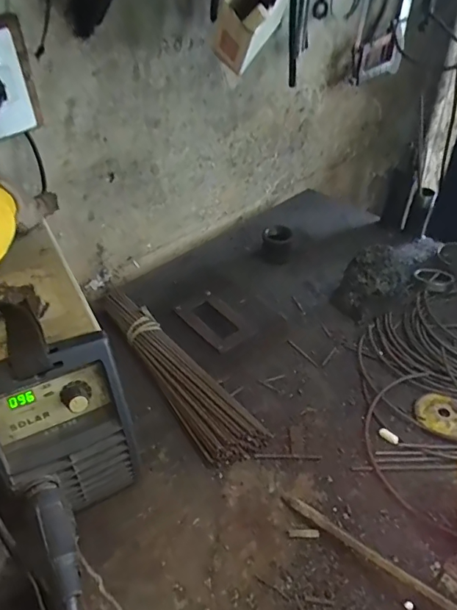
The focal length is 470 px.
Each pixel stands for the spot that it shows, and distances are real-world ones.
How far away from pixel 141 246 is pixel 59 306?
46.3 centimetres

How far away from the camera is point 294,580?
1.613 feet

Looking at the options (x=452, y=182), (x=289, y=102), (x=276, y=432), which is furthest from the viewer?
(x=452, y=182)

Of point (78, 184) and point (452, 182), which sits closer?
point (78, 184)

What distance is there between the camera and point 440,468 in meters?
0.590

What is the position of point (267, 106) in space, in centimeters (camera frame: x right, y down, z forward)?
(8.3, -42.1, 98.8)

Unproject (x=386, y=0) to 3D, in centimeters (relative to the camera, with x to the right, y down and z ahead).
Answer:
(36.2, -69.9, 107.0)

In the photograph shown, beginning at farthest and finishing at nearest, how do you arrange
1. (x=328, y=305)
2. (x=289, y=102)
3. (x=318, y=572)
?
(x=289, y=102), (x=328, y=305), (x=318, y=572)

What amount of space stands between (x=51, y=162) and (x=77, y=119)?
0.082 meters

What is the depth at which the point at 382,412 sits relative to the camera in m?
0.647

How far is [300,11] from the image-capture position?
81.0 centimetres

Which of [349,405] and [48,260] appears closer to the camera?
[48,260]

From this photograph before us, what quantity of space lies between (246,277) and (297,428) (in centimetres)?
33.5

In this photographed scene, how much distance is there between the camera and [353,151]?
1.289 meters

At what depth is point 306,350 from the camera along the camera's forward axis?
741 mm

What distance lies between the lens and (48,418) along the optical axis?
1.481ft

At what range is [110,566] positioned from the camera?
0.497 metres

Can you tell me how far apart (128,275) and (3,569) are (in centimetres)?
75.5

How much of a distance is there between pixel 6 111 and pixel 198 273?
43.2 centimetres

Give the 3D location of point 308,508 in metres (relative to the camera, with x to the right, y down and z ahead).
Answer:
(0.092, 0.233, 0.536)

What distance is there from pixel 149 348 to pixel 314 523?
13.04 inches

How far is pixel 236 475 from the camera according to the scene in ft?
1.906

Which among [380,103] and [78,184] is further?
[380,103]
